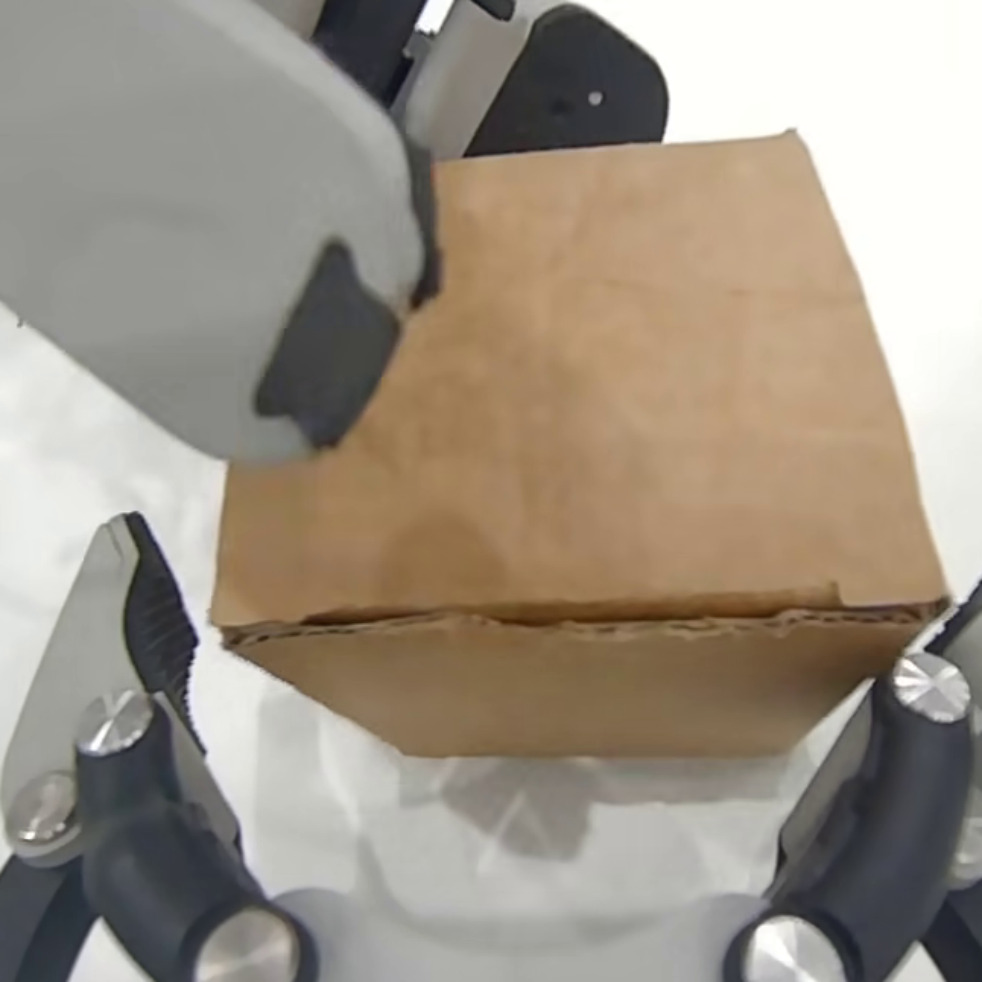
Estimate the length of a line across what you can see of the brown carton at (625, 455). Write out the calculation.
Actual size ≈ 8.0 cm
Edges: (226, 484), (905, 435)
Apparent size = √((905 − 226)² + (484 − 435)²) = 681 px
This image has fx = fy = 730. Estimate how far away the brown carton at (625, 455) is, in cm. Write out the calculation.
Distance from the camera = focal length × actual size ÷ apparent size = 730 × 8.0 ÷ 681 = 8.6 cm
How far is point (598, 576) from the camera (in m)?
0.082
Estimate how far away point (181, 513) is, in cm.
19.6
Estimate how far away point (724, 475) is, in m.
0.082
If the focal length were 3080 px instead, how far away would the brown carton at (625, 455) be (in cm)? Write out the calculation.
Distance from the camera = focal length × actual size ÷ apparent size = 3080 × 8.0 ÷ 681 = 36.2 cm
